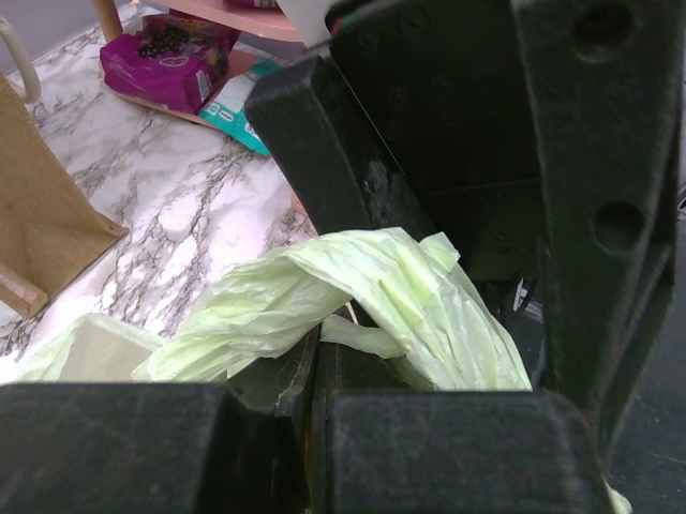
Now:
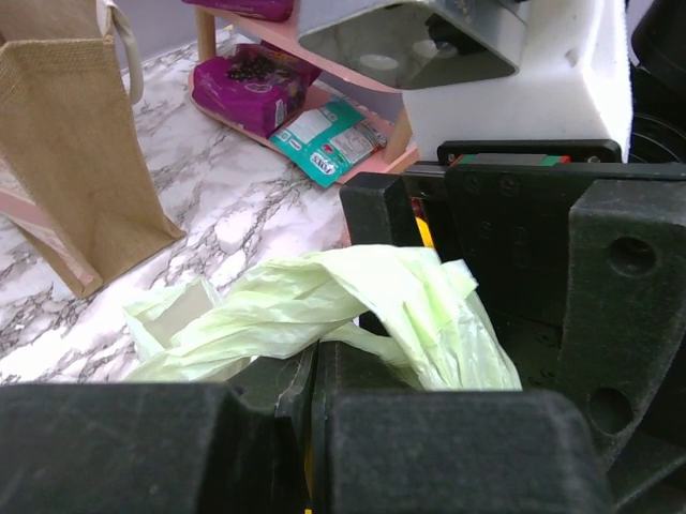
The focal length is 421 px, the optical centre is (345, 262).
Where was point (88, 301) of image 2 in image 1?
[37, 319]
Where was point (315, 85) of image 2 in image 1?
[238, 49]
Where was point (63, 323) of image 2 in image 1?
[15, 347]
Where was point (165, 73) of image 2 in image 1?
[73, 63]
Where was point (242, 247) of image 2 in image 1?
[191, 233]
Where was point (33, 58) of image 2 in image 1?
out of view
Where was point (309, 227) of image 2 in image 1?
[257, 199]
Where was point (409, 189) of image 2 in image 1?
moved
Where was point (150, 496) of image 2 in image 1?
on the gripper
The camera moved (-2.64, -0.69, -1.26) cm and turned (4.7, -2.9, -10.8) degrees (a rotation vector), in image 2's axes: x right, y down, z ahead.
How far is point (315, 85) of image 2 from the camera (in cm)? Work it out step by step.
Same point in image 1: (238, 49)
Lens distortion: small
With the camera's turn undone = (238, 49) rotated by (-4.7, 2.9, 10.8) degrees = (300, 79)
Shift in x = 300 − 315 = -15 px
Pixels from centre = 300 − 345 = -45 px
Depth = (focal length × move right − pixels from centre × move ahead) ÷ shift = (421 × (-2.64) − (-45) × (-1.26)) ÷ (-15) = (-1111.44 − 56.7) ÷ (-15) = -1168.14 ÷ (-15) = 77.9 cm
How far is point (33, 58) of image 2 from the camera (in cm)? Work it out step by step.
Same point in image 1: out of view, so can't triangulate
Depth ≈ 32.9 cm
